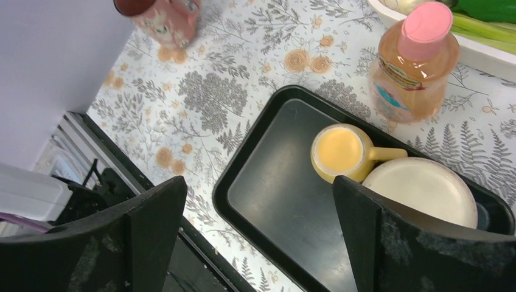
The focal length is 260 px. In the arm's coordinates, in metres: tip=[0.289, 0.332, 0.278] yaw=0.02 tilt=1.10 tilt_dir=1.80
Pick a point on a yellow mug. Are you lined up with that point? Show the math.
Yellow mug: at (338, 149)
Where the gripper would land if lowered straight down: (328, 191)
Offset right in the picture ≈ 0.027 m
Offset up in the picture ≈ 0.042 m
Picture right, in the arm's axes = (cos(yaw), sin(yaw)) = (cos(0.02), sin(0.02)) = (1.000, 0.020)
Picture up, in the arm's axes = (-sin(yaw), cos(yaw)) = (-0.020, 1.000)
Move = offset right * picture right + offset up * picture up = 0.027 * (1.000, 0.020) + 0.042 * (-0.020, 1.000) = (0.026, 0.043) m
New position = tip + move = (0.289, 0.332) + (0.026, 0.043) = (0.315, 0.375) m
Distance to move = sqrt(0.026^2 + 0.043^2) = 0.050 m
Lined up (within 0.02 m)? 0.050 >= 0.02, so no
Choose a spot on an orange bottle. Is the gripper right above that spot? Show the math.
Orange bottle: at (414, 67)
Where the gripper would land if lowered straight down: (328, 191)
Offset right in the picture ≈ 0.098 m
Offset up in the picture ≈ 0.093 m
Picture right, in the arm's axes = (cos(yaw), sin(yaw)) = (cos(0.02), sin(0.02)) = (1.000, 0.020)
Picture up, in the arm's axes = (-sin(yaw), cos(yaw)) = (-0.020, 1.000)
Move = offset right * picture right + offset up * picture up = 0.098 * (1.000, 0.020) + 0.093 * (-0.020, 1.000) = (0.096, 0.095) m
New position = tip + move = (0.289, 0.332) + (0.096, 0.095) = (0.385, 0.427) m
Distance to move = sqrt(0.096^2 + 0.095^2) = 0.135 m
Lined up (within 0.02 m)? 0.135 >= 0.02, so no
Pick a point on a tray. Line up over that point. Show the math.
Tray: at (274, 201)
Where the gripper would land if lowered straight down: (328, 191)
Offset right in the picture ≈ -0.085 m
Offset up in the picture ≈ -0.015 m
Picture right, in the arm's axes = (cos(yaw), sin(yaw)) = (cos(0.02), sin(0.02)) = (1.000, 0.020)
Picture up, in the arm's axes = (-sin(yaw), cos(yaw)) = (-0.020, 1.000)
Move = offset right * picture right + offset up * picture up = -0.085 * (1.000, 0.020) + (-0.015) * (-0.020, 1.000) = (-0.085, -0.017) m
New position = tip + move = (0.289, 0.332) + (-0.085, -0.017) = (0.204, 0.315) m
Distance to move = sqrt((-0.085)^2 + (-0.017)^2) = 0.087 m
Already lined up (within 0.02 m)? 0.087 >= 0.02, so no
